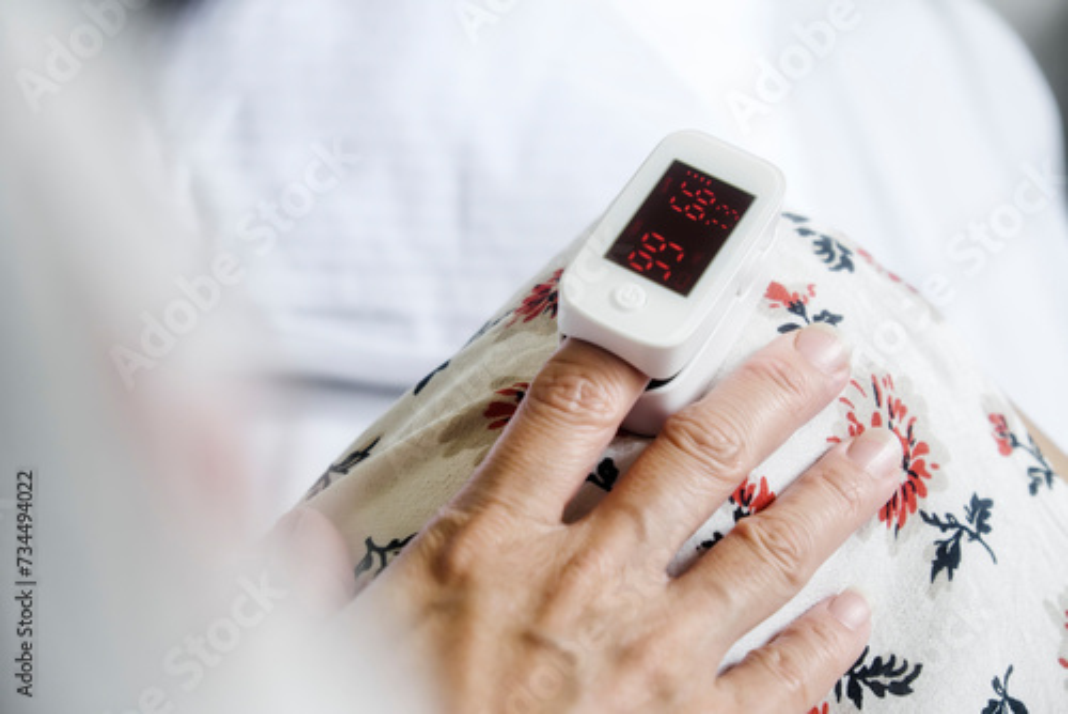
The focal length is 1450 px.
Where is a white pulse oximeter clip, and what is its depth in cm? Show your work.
Pixel: (676, 268)
Edge pixels: (624, 426), (725, 144)
Size in the image = √((725 − 624)² + (426 − 144)²) = 300 px
Actual size ≈ 5.9 cm
Distance from the camera = focal length × actual size / size in the image = 1450 × 5.9 / 300 = 28.5 cm
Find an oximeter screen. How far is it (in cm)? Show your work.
Pixel: (680, 227)
Edge pixels: (631, 270), (729, 184)
Size in the image = √((729 − 631)² + (270 − 184)²) = 130 px
Actual size ≈ 2.6 cm
Distance from the camera = focal length × actual size / size in the image = 1450 × 2.6 / 130 = 29.0 cm
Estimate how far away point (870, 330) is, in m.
0.323
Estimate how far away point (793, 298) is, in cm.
31.7
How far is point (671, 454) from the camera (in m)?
0.279
